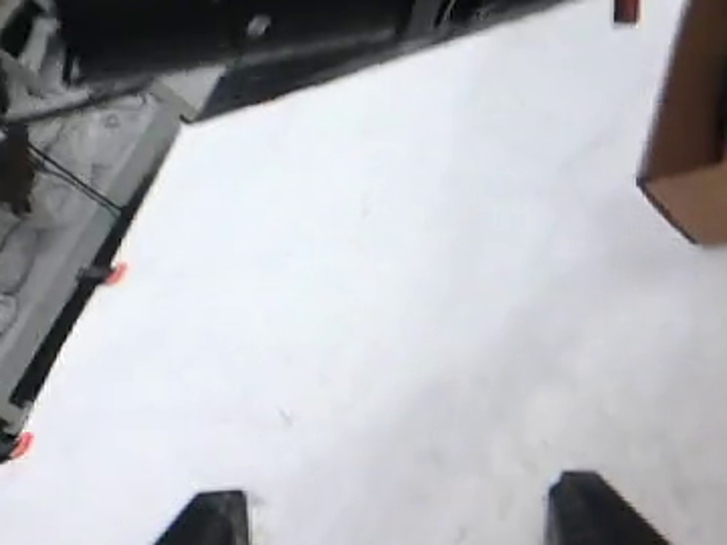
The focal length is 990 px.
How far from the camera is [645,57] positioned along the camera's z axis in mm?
505

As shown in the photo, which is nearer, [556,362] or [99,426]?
[556,362]

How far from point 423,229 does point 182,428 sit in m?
0.193

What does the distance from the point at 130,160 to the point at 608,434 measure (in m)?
2.415

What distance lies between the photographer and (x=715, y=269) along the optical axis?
39.9 cm

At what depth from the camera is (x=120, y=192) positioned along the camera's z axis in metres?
2.616

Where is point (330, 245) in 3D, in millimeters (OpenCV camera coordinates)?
(-20, -17, 605)

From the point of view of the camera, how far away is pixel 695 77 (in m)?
0.429

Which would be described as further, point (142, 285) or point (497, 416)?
point (142, 285)

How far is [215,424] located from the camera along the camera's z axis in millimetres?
581

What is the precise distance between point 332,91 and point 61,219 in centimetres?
195.1

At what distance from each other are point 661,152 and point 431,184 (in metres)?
0.185

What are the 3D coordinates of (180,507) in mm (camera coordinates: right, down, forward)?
(-103, 133, 558)

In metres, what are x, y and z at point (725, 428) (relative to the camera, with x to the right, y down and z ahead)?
(0.131, 0.057, 0.356)

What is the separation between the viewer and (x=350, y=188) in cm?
62.6

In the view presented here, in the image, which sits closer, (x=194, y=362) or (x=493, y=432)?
(x=493, y=432)

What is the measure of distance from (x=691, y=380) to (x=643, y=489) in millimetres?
47

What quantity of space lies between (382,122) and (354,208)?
0.071m

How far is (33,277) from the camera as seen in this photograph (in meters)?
2.432

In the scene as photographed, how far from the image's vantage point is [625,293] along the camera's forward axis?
0.425 metres

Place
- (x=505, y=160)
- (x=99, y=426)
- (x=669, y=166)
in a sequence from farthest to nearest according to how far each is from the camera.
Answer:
(x=99, y=426) → (x=505, y=160) → (x=669, y=166)

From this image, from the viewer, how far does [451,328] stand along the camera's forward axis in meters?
0.488

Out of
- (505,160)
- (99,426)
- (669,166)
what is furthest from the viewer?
(99,426)
